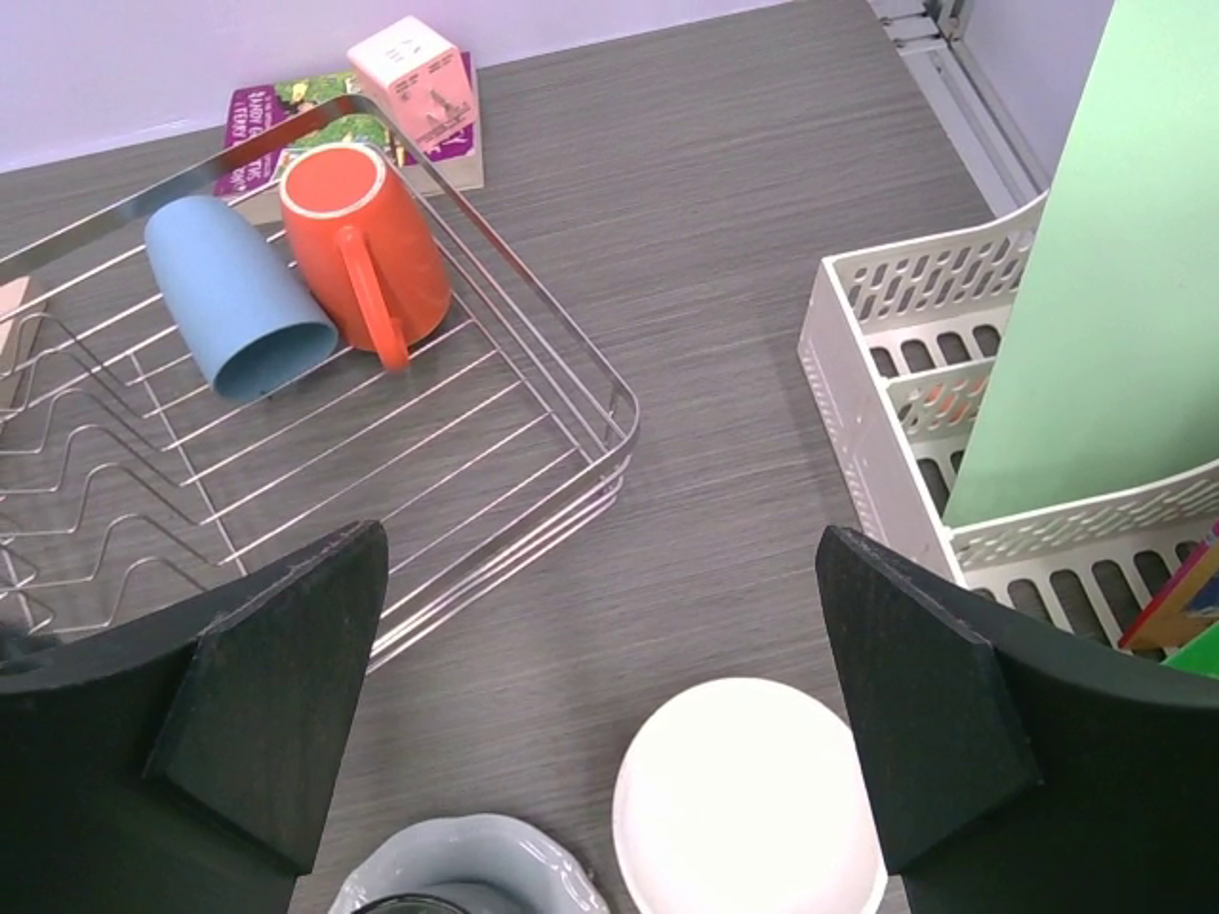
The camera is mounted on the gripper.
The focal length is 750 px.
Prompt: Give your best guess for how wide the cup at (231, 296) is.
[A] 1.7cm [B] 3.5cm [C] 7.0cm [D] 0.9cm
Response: C

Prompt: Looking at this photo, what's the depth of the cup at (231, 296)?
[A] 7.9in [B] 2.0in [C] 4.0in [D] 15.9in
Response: D

